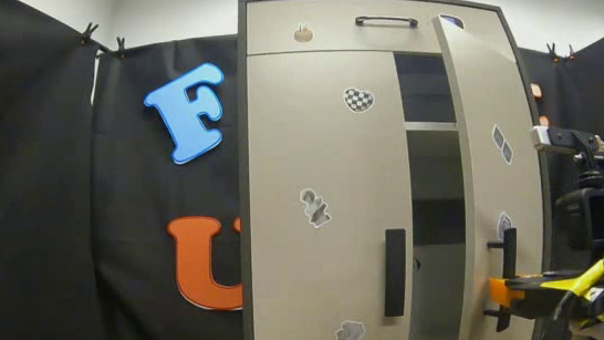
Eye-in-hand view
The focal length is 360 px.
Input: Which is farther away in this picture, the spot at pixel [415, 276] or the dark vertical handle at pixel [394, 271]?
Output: The spot at pixel [415, 276]
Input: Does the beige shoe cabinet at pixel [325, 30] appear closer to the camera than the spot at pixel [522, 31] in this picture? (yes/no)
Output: Yes
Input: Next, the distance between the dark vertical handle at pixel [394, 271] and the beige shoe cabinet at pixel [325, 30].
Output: 46.4 centimeters
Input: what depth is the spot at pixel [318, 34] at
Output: 58.0 centimeters
